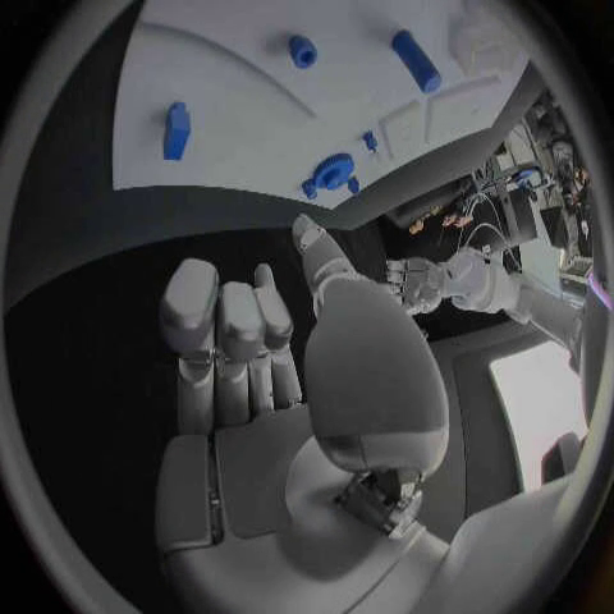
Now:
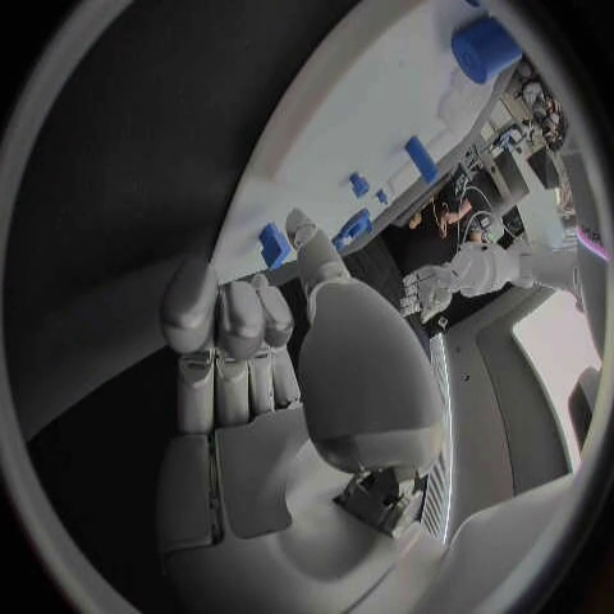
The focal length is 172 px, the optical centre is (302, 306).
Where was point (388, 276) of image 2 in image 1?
[377, 272]
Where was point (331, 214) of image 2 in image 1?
[290, 131]
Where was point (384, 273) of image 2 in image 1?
[374, 267]
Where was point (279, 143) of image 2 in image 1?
out of view
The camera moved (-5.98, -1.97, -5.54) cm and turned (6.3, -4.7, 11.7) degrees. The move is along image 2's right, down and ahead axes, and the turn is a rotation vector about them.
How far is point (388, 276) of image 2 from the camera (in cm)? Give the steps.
In image 1: (377, 272)
Lens distortion: too large to triangulate
Depth ≈ 203.5 cm
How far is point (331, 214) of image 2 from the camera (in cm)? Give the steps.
In image 1: (290, 131)
Lens distortion: too large to triangulate
Depth ≈ 19.5 cm
